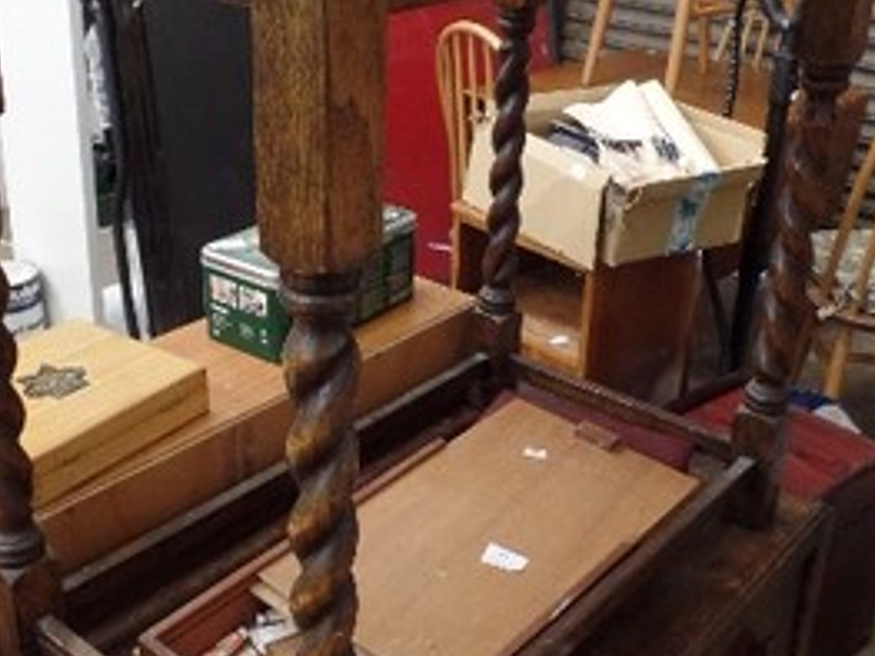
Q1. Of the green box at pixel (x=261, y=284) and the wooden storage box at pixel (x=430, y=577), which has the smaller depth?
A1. The wooden storage box sits closer.

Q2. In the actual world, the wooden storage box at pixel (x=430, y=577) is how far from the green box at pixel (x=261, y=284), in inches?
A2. Looks like 13.1 inches.

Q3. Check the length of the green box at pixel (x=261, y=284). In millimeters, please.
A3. About 195 millimeters, I think.

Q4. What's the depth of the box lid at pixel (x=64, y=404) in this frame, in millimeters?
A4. About 1205 millimeters from the camera.

